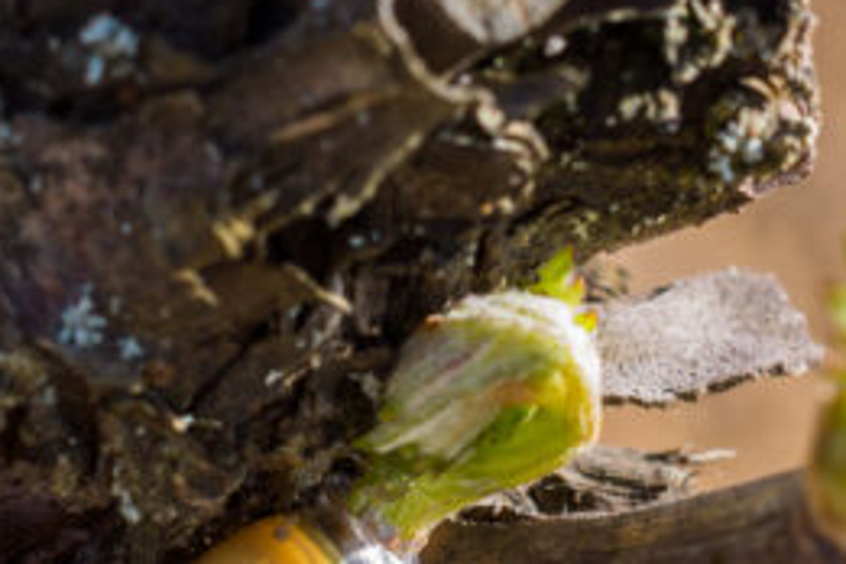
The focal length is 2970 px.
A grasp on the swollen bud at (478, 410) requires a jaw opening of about 1.0 centimetres.
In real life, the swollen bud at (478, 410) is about 1.7 centimetres long.
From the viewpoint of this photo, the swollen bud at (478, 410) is 16.3 centimetres away.
